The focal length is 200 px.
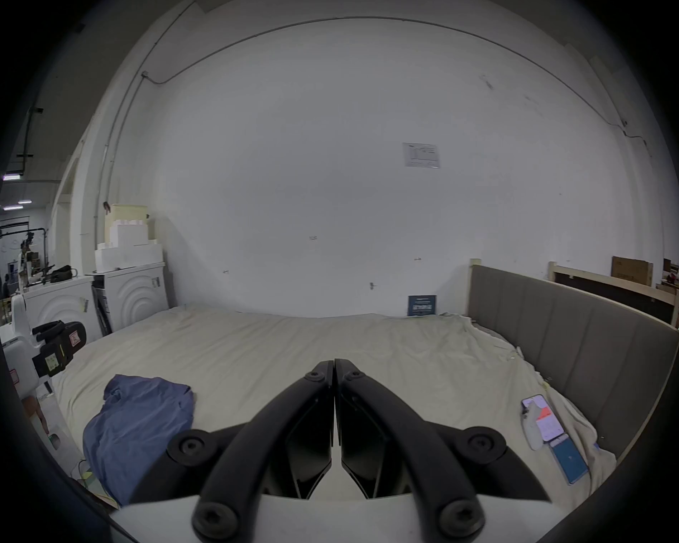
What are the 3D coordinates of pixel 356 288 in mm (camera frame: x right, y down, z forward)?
(102, 101, 1199)

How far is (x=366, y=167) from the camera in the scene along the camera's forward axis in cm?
109.8

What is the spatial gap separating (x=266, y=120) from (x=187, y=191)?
2.730 feet

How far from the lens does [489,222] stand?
1049mm

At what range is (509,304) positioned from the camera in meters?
0.635

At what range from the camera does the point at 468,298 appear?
1.039 metres

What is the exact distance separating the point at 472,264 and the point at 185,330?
1.641 m

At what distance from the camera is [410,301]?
1173 mm

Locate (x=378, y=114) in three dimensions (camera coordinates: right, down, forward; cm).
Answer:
(24.8, -100.0, 103.5)

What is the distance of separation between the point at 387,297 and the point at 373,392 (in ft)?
3.773

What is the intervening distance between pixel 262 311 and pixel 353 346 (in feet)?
2.476

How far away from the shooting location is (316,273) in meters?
1.214

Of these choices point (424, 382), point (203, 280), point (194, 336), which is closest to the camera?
point (424, 382)

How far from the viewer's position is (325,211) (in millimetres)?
1160

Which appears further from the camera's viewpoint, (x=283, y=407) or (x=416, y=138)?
(x=416, y=138)

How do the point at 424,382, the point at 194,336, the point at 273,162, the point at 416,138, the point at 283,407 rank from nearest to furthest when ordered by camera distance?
the point at 283,407, the point at 424,382, the point at 194,336, the point at 416,138, the point at 273,162

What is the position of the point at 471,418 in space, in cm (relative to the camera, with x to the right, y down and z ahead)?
(32.9, 36.3, 34.8)

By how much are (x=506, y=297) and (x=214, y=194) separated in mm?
1823

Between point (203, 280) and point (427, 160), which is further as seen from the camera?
point (203, 280)

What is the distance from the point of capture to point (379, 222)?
3.725 ft

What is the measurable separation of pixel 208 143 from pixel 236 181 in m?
0.504

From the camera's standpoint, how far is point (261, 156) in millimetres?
1152

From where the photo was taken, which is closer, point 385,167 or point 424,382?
point 424,382
